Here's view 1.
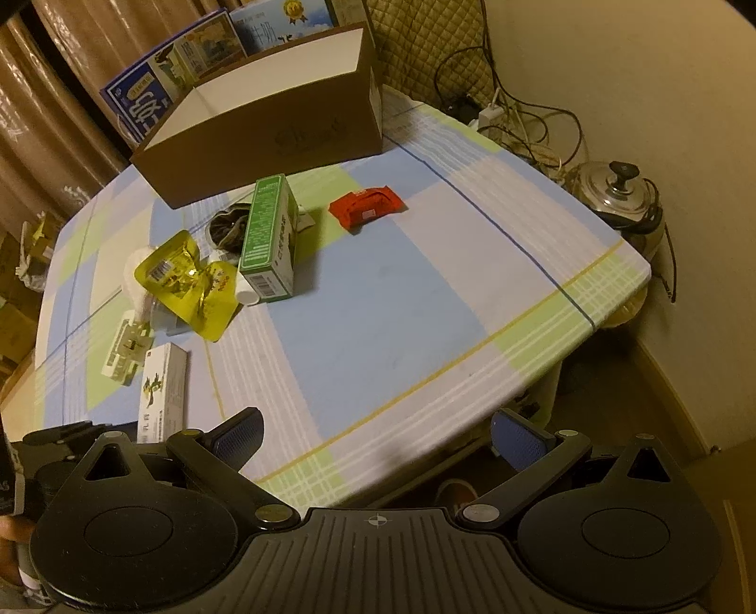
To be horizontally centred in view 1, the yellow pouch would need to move right.
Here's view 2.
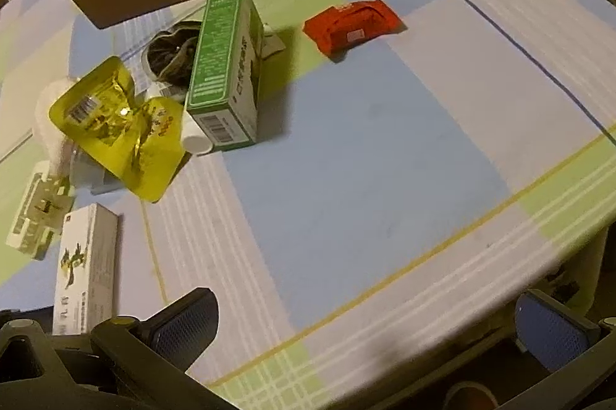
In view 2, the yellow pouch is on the left.
